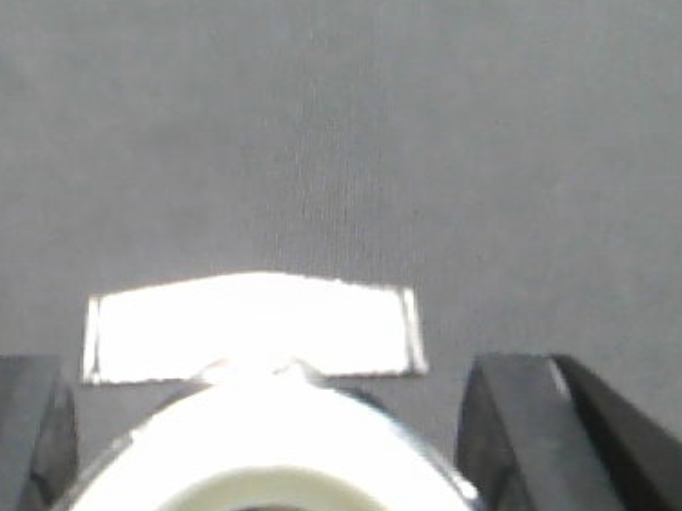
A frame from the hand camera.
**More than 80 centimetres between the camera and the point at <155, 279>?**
no

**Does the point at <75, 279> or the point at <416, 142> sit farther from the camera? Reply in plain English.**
From the camera's viewpoint, the farther of the point at <75, 279> and the point at <416, 142> is the point at <416, 142>.

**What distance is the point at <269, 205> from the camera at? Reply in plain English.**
The point at <269, 205> sits 49.9 centimetres from the camera.

